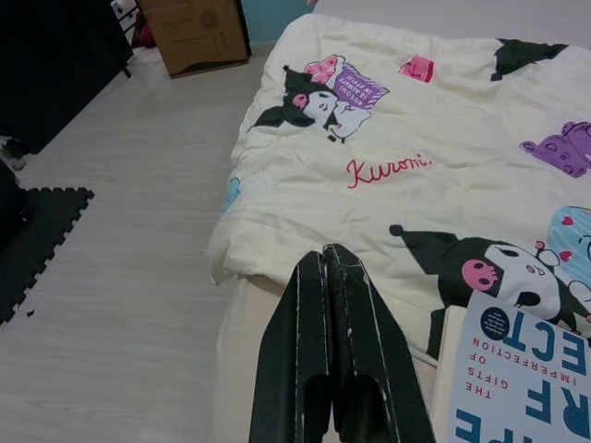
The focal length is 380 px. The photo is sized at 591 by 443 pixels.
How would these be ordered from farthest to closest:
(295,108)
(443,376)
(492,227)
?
(295,108) → (492,227) → (443,376)

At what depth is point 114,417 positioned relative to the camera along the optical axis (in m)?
0.811

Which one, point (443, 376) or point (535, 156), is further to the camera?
point (535, 156)

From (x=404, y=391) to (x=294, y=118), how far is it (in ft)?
2.090

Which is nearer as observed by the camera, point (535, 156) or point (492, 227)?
point (492, 227)

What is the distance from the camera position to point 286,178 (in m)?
0.575

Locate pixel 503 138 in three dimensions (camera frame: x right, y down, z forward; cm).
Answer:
(30.1, -12.7, 56.8)

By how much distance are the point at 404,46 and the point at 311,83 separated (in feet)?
0.640

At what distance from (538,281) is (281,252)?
300mm

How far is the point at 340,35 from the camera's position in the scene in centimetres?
77.5

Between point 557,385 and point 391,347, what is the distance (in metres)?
0.403

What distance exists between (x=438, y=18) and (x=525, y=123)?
510 millimetres

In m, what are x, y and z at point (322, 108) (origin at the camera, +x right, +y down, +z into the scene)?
(0.036, -0.201, 0.662)

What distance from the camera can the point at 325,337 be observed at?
0.074 metres

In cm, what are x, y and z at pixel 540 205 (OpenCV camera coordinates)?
(30.0, -2.3, 47.9)

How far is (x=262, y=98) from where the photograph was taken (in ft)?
2.413

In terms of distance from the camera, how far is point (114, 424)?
804 millimetres

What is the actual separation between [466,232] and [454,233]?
0.015m

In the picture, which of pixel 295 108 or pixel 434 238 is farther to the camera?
pixel 295 108

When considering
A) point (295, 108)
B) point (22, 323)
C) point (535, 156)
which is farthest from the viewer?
point (22, 323)

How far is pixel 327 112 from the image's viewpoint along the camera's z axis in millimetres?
655

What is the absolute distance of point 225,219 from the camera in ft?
1.955

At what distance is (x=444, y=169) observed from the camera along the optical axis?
0.543m
